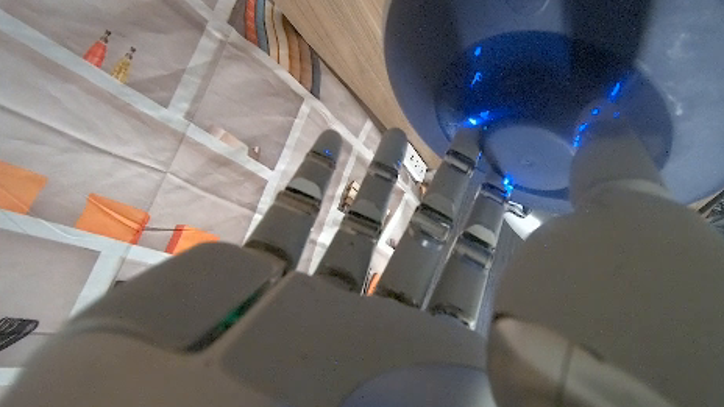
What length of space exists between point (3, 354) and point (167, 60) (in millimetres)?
340

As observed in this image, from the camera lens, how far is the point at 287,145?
0.64 m

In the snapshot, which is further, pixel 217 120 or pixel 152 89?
pixel 217 120

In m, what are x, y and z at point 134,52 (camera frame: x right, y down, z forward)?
(-0.262, -0.165, 0.469)

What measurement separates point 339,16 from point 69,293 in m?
0.48

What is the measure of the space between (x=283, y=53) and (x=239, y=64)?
3.36 inches

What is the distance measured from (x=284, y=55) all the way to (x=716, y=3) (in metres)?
0.62

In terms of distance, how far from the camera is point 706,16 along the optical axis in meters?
0.08

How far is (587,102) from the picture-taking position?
10.5 cm

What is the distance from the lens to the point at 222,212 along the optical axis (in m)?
0.57

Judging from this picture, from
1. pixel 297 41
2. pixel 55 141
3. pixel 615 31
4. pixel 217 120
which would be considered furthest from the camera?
pixel 297 41

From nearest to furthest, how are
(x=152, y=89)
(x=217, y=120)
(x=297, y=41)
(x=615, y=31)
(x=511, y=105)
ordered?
(x=615, y=31) → (x=511, y=105) → (x=152, y=89) → (x=217, y=120) → (x=297, y=41)

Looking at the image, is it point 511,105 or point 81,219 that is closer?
point 511,105

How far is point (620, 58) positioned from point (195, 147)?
52.8cm

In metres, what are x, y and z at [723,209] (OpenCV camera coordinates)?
(1.617, 0.024, 1.320)

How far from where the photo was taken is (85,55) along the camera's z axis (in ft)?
1.43

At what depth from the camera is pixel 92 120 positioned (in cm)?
44.7

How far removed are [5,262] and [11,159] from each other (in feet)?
0.31

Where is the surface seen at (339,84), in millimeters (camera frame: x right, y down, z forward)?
(-39, -221, 729)

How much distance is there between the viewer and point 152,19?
48.1 cm

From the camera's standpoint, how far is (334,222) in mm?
754

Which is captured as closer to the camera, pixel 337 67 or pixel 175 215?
pixel 175 215

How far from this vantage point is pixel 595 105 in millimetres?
104
